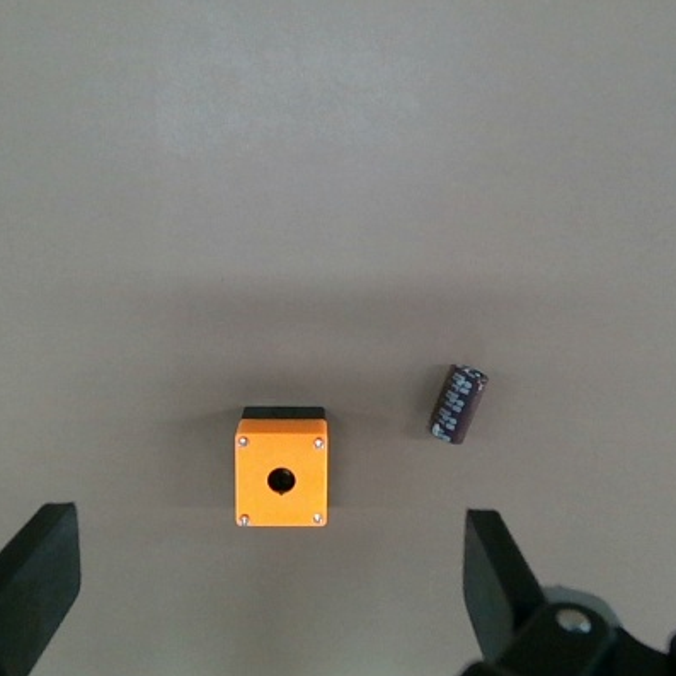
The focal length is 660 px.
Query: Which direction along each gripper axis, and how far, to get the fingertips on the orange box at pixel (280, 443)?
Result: 1.8 centimetres left; 10.3 centimetres down; 33.8 centimetres forward
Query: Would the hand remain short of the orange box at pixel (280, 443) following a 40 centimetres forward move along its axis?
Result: no
